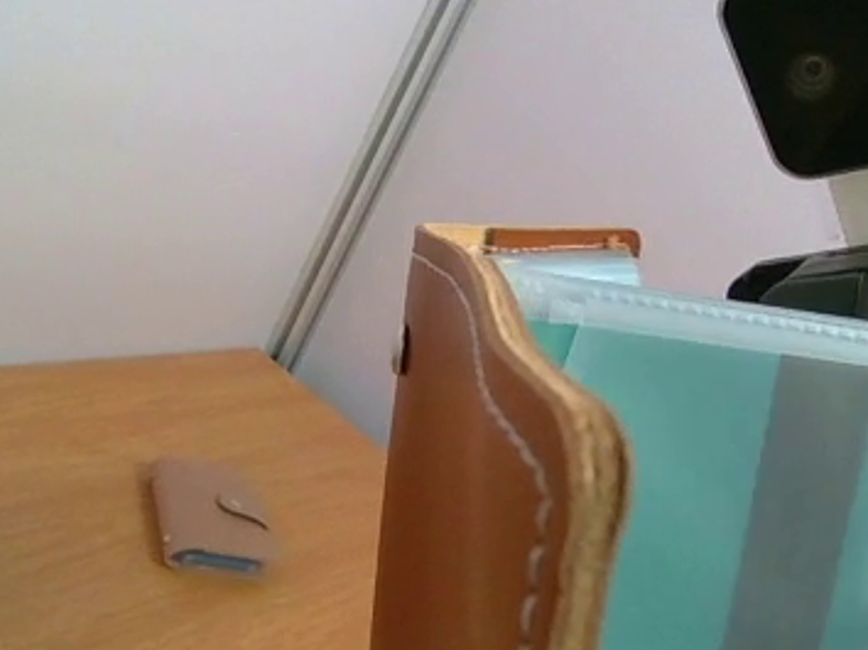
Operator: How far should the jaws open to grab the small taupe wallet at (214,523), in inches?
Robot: 3.0 in
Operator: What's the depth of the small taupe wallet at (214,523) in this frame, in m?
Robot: Roughly 0.665 m from the viewpoint.
